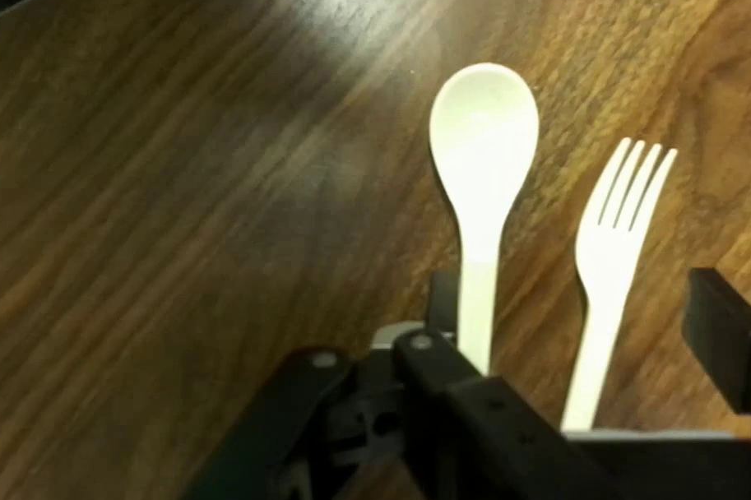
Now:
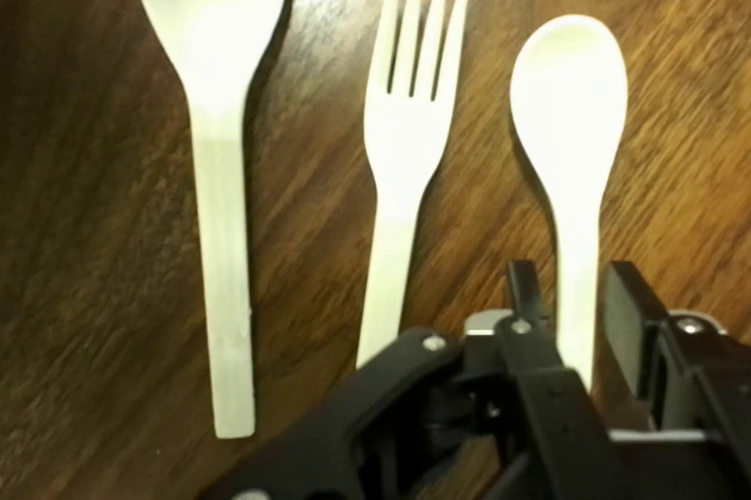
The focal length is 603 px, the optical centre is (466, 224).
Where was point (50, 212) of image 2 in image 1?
[344, 309]
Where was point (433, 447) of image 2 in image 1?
on the gripper
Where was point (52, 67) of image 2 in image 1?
[355, 197]
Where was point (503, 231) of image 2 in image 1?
[670, 332]
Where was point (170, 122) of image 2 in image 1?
[435, 243]
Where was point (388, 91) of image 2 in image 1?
[598, 223]
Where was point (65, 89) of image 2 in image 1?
[363, 214]
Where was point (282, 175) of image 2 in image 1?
[512, 285]
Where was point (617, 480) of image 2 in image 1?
on the gripper
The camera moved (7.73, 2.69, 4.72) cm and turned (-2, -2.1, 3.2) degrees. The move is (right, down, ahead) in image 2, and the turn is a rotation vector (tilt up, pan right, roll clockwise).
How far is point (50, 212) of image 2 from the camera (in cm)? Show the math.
Match in image 1: (344, 309)
Lens distortion: small
With the camera's turn undone = (344, 309) rotated by (2, 2.1, -3.2) degrees = (372, 293)
Shift in x = 372 - 50 = 322 px
Pixels from centre = 372 - 466 = -94 px
Depth = (focal length * move right - pixels from centre * move ahead) / shift = (603 * 7.73 - (-94) * 4.72) / 322 = (4661.19 - (-443.68)) / 322 = 5104.87 / 322 = 15.9 cm
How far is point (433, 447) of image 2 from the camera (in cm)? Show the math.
Match in image 1: it moves with the camera, so can't triangulate
Depth: about 12.1 cm
